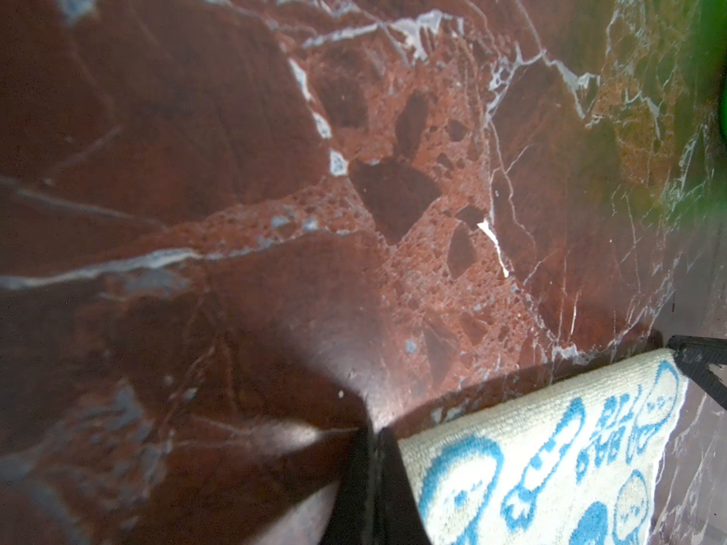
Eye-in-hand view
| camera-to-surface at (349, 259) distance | 89 mm. |
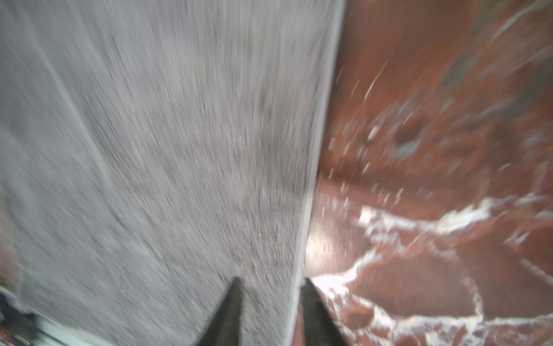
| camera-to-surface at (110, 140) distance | 208 mm. |
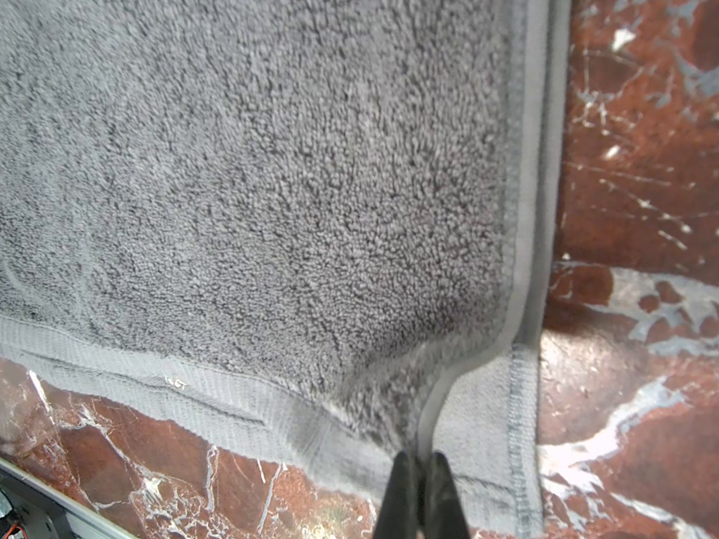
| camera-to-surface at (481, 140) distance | 99 mm. |
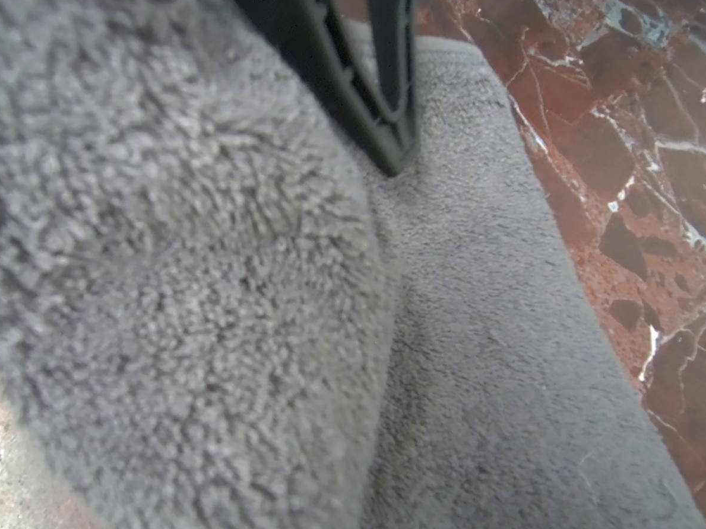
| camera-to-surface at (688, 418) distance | 210 mm. |
